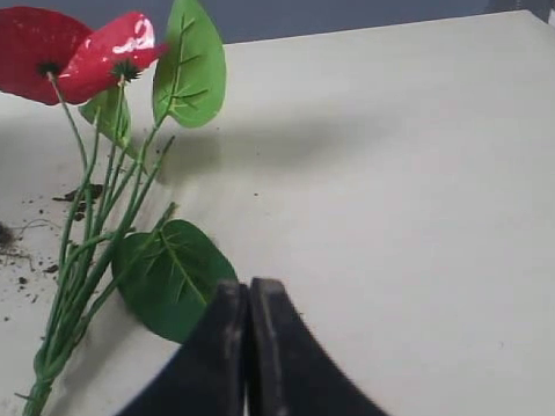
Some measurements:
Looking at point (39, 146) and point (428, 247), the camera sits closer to point (428, 247).
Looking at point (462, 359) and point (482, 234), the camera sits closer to point (462, 359).
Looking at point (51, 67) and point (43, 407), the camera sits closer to point (43, 407).
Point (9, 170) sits 19.0 inches from the camera.
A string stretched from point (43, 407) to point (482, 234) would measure 11.3 inches.
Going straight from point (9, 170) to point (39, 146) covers 1.5 inches.
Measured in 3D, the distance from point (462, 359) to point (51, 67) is 14.2 inches.
